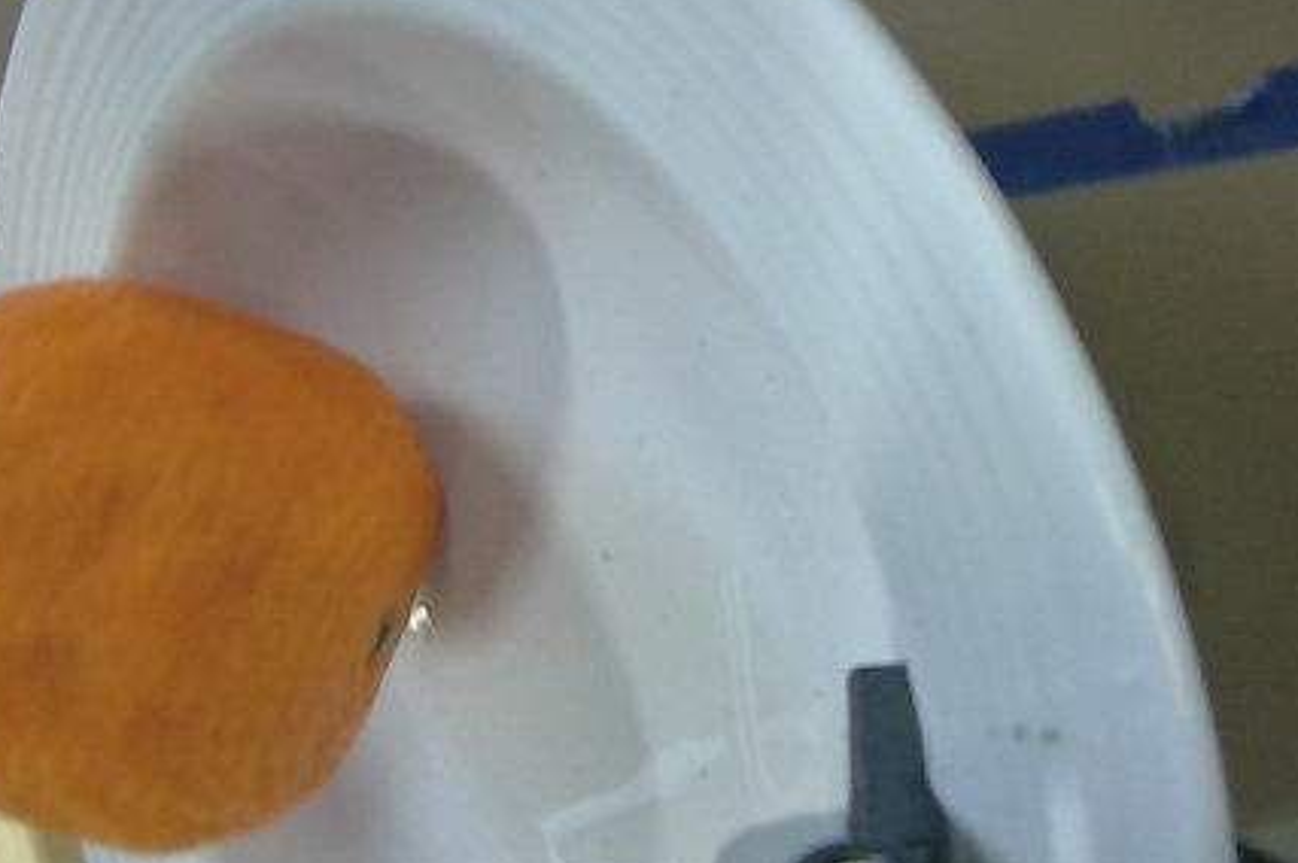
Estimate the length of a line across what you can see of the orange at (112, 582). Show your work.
Actual size ≈ 6.5 cm
Opposite edges: (33, 821), (206, 302)
Size in pixels = sqrt((206 - 33)^2 + (821 - 302)^2) = 547 px
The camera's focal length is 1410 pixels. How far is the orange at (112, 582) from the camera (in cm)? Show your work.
Depth = focal length * actual size / size in pixels = 1410 * 6.5 / 547 = 16.8 cm
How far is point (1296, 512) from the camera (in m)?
0.173
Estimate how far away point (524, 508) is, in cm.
18.3
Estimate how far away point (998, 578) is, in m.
0.106
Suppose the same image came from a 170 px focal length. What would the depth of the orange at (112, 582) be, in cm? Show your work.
Depth = focal length * actual size / size in pixels = 170 * 6.5 / 547 = 2.0 cm
